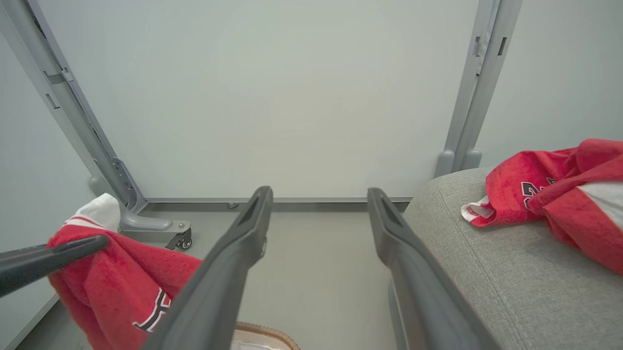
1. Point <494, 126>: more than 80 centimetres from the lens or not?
No
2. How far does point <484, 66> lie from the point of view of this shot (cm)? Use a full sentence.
Point <484, 66> sits 50.0 centimetres from the camera.
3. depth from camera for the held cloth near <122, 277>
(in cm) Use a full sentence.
The estimated depth of the held cloth near <122, 277> from the camera is 18.3 centimetres.
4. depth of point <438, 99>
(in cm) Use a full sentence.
The range from the camera to point <438, 99> is 54.4 centimetres.
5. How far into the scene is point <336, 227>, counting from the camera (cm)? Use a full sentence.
The estimated depth of point <336, 227> from the camera is 72.8 centimetres.
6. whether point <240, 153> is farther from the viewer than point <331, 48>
Yes
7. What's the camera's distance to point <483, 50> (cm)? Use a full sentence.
In camera coordinates, point <483, 50> has a depth of 48.3 centimetres.
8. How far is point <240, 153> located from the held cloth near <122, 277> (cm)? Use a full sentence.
The estimated distance from the held cloth near <122, 277> to point <240, 153> is 50.5 centimetres.
